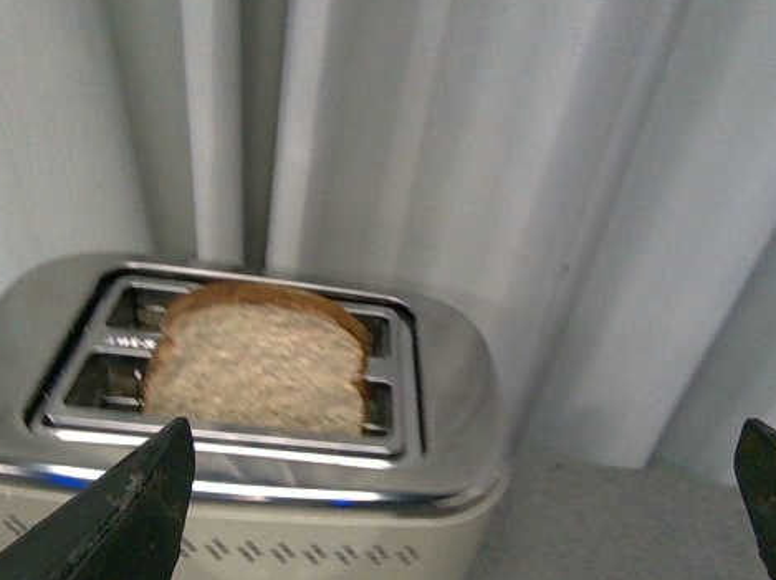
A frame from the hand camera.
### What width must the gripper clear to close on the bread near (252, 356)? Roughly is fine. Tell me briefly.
About 6 centimetres, judging by the image.

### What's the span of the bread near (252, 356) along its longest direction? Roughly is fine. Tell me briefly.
Roughly 9 centimetres.

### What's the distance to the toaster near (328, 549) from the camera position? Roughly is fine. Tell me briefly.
Depth: 28 centimetres.

